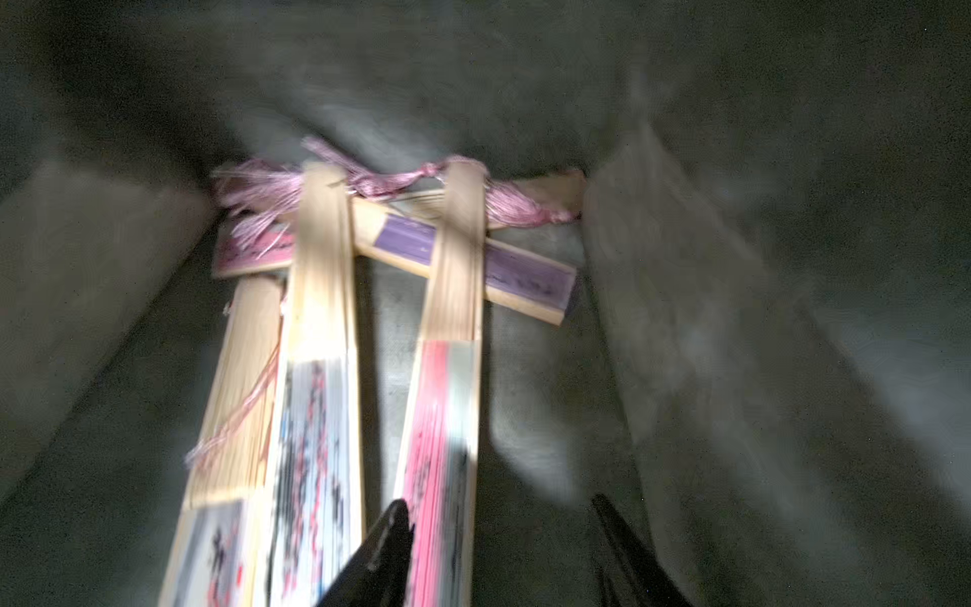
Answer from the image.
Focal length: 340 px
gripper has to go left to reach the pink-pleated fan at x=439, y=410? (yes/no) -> yes
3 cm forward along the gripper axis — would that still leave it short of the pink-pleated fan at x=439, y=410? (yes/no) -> yes
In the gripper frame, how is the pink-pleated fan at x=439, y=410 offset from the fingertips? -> left by 2.4 cm, down by 2.0 cm and forward by 6.0 cm
